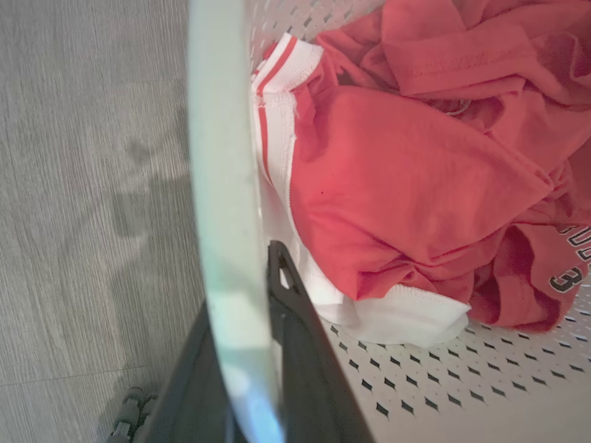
need distance the spot at pixel column 94, row 51 to the spot at pixel column 31, row 328
Measure in meters.
0.302 metres
Compare the depth of the spot at pixel column 31, row 328 and the spot at pixel column 506, row 176. Which is farther?
the spot at pixel column 31, row 328
Depth estimate for the spot at pixel column 357, row 95, please. Measure in meters.
0.156 metres
Looking at this photo, what's the depth of the spot at pixel column 136, row 376? Measure in meters.
0.336 metres
So how far away from us is the spot at pixel column 94, row 51 in this picture? Measure in meters.
0.266 metres
Estimate the camera's range to the spot at pixel column 356, row 92. Measure in meters.
0.156 metres
What is the depth value of the spot at pixel column 490, row 379? Measure in meters.
0.177 metres
